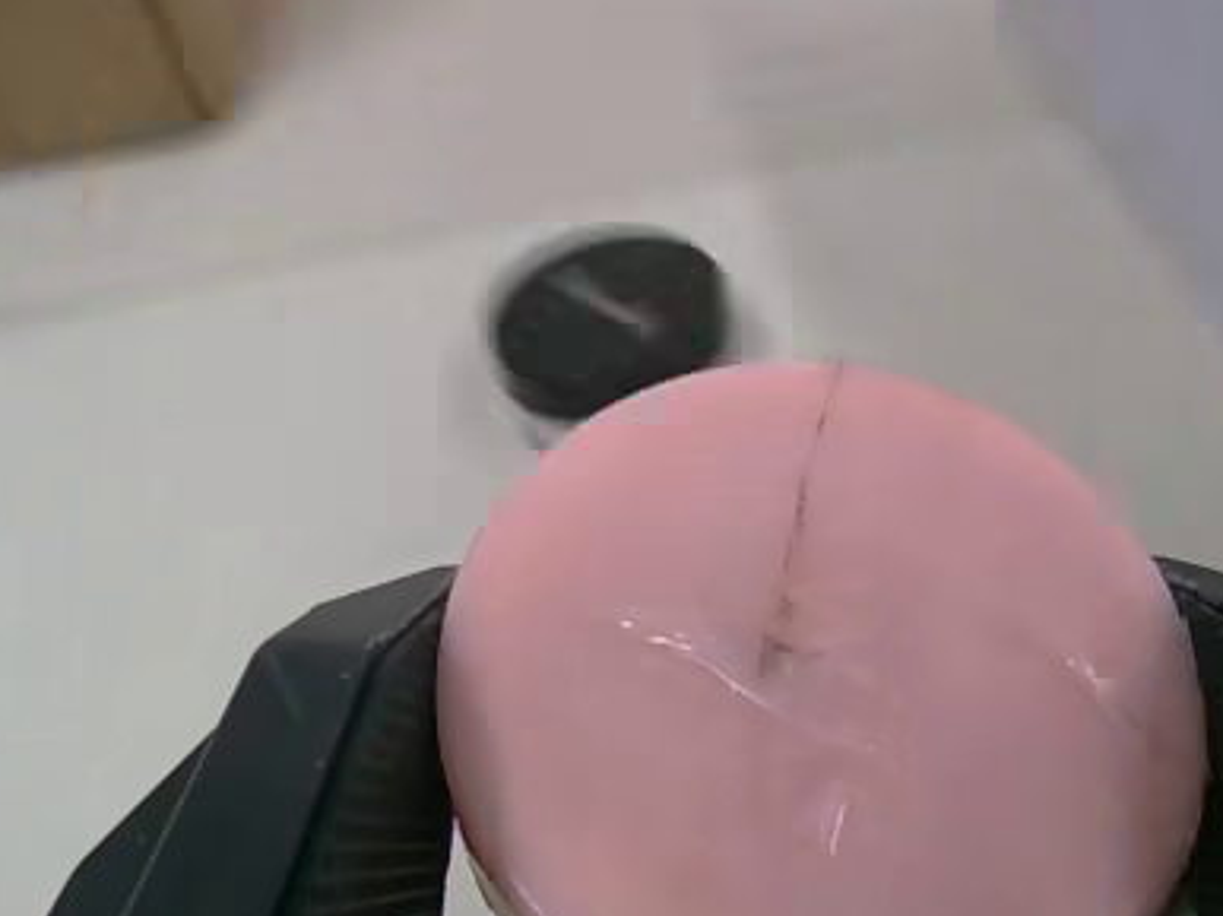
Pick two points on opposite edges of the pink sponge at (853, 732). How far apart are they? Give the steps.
True size ≈ 5.0 cm
Edge pixels: (441, 732), (1202, 732)
Size in pixels = 1202 - 441 = 761 px
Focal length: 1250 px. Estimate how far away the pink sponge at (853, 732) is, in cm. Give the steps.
Depth = focal length · true size / size in pixels = 1250 · 5.0 / 761 = 8.2 cm
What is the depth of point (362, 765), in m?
0.069
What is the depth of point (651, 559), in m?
0.085
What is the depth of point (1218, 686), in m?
0.083
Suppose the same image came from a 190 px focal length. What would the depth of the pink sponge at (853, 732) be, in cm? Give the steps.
Depth = focal length · true size / size in pixels = 190 · 5.0 / 761 = 1.2 cm
